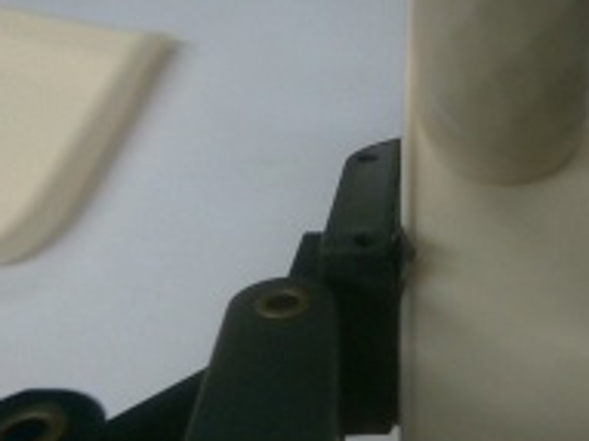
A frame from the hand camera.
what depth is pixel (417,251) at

roughly 8.4 cm

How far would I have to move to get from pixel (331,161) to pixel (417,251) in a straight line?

roughly 12.6 cm

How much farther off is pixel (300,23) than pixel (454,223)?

roughly 15.3 cm

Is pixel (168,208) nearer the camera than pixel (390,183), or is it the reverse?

pixel (390,183)

